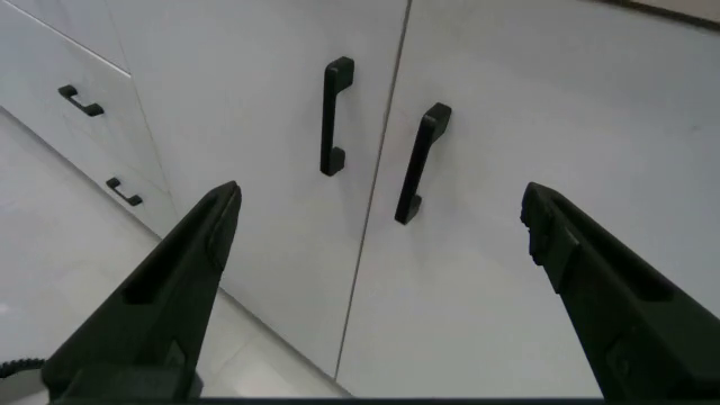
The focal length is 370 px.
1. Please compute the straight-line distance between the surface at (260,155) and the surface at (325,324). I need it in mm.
267 mm
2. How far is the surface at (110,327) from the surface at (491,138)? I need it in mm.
210 mm
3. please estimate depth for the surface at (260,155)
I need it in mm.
395 mm
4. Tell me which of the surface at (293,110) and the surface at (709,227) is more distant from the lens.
The surface at (293,110)
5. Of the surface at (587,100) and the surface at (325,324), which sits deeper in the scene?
The surface at (325,324)
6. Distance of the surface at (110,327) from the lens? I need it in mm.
72 mm
